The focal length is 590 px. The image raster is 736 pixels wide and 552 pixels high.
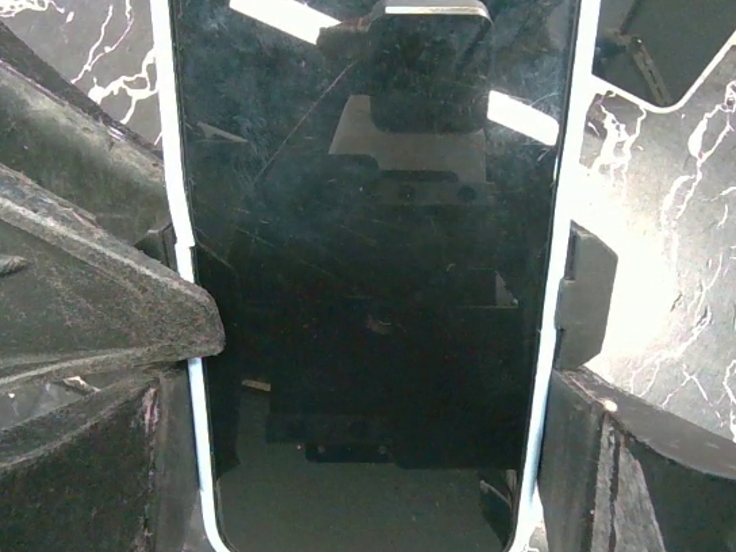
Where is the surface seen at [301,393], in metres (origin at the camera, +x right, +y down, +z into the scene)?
(-0.013, 0.024, 0.119)

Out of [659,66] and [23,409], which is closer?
[659,66]

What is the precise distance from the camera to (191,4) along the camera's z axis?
0.321ft

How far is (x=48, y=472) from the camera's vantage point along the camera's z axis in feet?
0.24

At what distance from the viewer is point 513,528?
129mm

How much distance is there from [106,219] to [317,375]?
58mm

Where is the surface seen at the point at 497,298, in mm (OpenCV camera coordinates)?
(25, 4, 110)

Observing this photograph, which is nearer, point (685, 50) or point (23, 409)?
point (685, 50)

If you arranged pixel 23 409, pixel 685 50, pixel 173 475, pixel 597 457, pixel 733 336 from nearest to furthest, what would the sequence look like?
pixel 597 457 < pixel 173 475 < pixel 685 50 < pixel 733 336 < pixel 23 409

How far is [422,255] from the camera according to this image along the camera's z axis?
108 mm

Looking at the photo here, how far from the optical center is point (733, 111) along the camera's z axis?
0.39 meters

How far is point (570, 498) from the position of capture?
10.3 cm

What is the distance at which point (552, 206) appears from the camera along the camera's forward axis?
0.10m

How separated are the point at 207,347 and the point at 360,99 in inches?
2.10

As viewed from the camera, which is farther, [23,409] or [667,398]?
[23,409]

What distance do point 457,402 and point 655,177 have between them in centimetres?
34.3

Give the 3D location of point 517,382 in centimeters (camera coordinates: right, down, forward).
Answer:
(3.0, 2.1, 11.6)

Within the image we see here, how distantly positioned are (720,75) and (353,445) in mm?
407

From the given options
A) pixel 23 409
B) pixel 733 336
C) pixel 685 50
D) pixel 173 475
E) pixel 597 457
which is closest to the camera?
pixel 597 457

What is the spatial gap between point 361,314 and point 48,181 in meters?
0.07

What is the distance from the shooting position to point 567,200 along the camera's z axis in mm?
105

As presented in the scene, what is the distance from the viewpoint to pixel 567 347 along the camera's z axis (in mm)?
120

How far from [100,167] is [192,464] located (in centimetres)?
6.5
